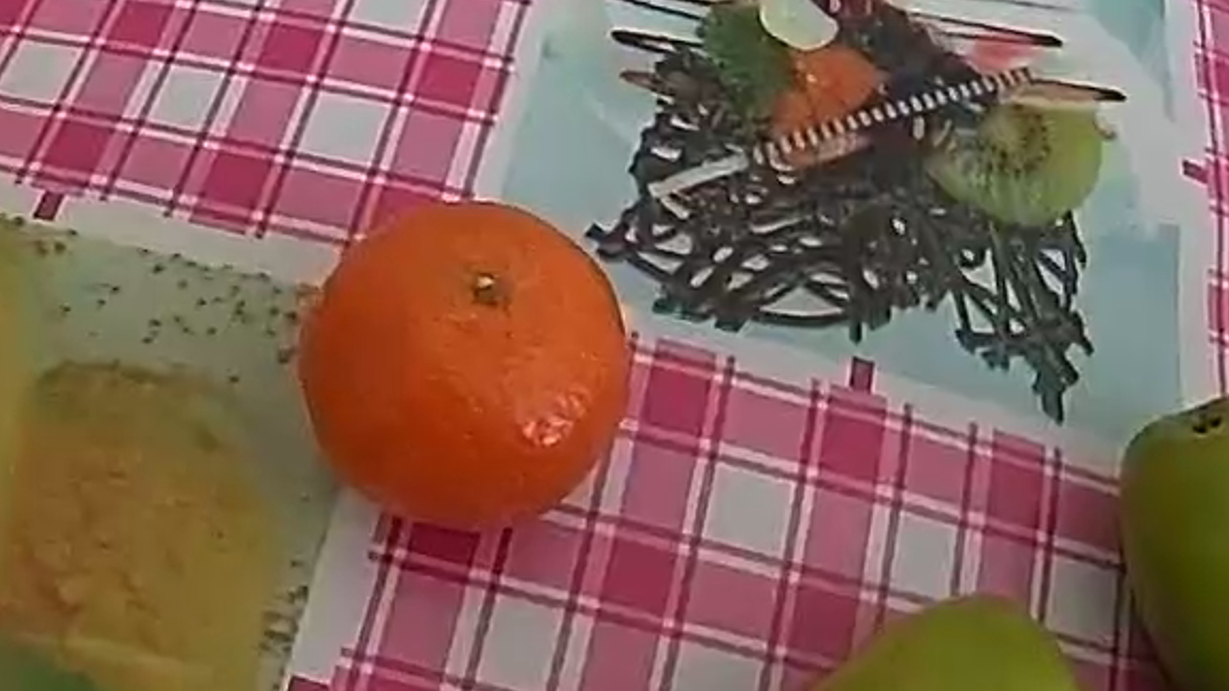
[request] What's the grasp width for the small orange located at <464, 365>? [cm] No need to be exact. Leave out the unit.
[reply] 4
